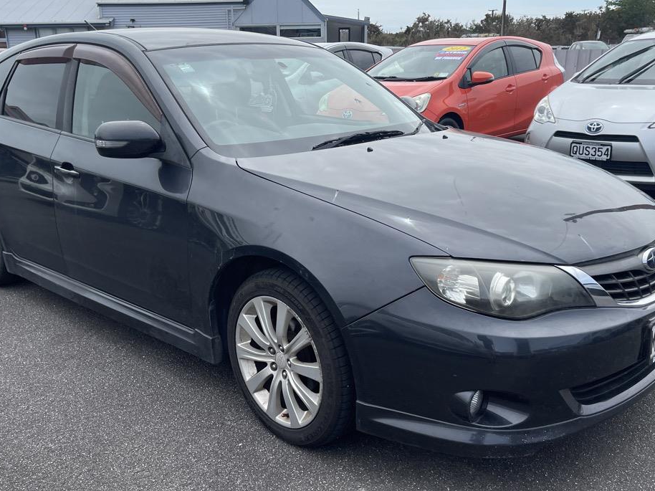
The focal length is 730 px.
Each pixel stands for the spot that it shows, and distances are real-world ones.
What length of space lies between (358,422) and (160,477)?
2.52 ft

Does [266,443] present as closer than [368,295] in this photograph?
No

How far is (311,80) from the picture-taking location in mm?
3806

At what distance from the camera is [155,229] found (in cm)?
315

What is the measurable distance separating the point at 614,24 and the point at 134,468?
203 feet

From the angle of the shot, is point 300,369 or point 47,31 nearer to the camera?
point 300,369

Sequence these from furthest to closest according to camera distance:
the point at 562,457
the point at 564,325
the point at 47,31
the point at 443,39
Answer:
1. the point at 47,31
2. the point at 443,39
3. the point at 562,457
4. the point at 564,325

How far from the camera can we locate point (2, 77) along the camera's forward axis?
14.5 ft

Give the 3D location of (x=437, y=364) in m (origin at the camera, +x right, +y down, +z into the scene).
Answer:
(0.35, 0.38, 2.35)

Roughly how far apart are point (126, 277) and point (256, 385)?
888 mm

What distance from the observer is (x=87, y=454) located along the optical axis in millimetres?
2826

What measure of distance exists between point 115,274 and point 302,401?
1.21 metres

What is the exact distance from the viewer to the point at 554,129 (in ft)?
22.5

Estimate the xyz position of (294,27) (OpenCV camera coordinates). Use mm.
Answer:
(-1774, -11517, 38857)

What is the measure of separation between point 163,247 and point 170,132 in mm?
499

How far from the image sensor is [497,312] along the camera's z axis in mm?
2331

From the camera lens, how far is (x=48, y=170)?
147 inches

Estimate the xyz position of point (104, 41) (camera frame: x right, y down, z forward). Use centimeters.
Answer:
(-112, -102, 366)

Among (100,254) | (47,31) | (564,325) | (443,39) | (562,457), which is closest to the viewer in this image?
(564,325)

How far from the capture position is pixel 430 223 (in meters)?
2.51

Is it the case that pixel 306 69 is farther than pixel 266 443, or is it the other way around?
pixel 306 69

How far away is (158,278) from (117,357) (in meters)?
0.73

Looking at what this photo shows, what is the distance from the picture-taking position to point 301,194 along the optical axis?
107 inches
